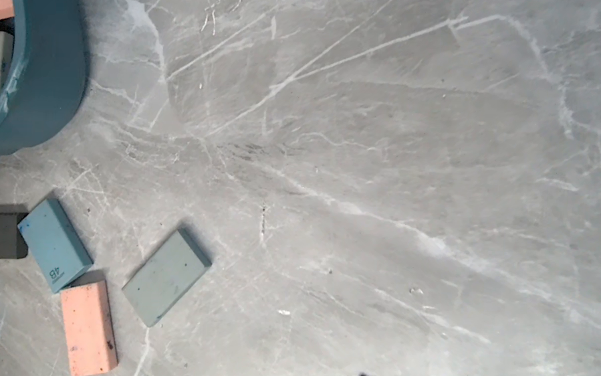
The spot at (120, 225) has a depth from the camera of 24.9 centimeters.
From the lens, the spot at (478, 362) is about 21.8 centimeters away.
From the lens, the spot at (162, 227) is about 24.5 centimeters away.
Going straight from the spot at (549, 85) to the spot at (185, 211) covers 18.6 centimeters.
The camera sees the spot at (365, 241) at a depth of 22.7 centimeters.
From where the picture was taken, the spot at (185, 211) is about 24.2 centimeters away.
